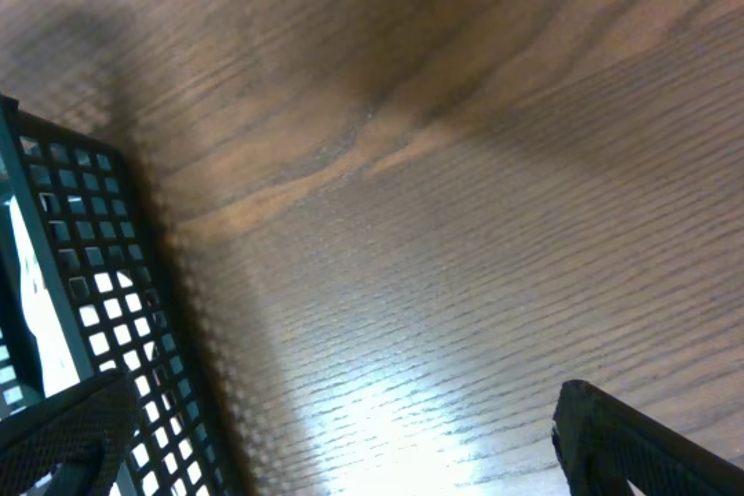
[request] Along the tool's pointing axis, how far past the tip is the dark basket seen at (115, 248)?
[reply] 11.8 cm
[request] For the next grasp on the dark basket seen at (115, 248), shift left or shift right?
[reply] left
